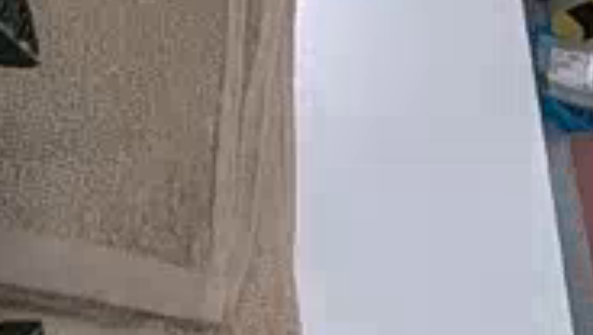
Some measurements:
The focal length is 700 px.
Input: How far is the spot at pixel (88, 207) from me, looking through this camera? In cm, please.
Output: 23.2 centimeters
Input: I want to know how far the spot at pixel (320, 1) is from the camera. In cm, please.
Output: 35.1 centimeters
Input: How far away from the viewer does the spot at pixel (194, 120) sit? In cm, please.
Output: 26.5 centimeters
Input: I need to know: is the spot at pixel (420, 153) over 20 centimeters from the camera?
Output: Yes
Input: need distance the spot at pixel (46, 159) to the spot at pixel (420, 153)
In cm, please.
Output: 20.0 centimeters
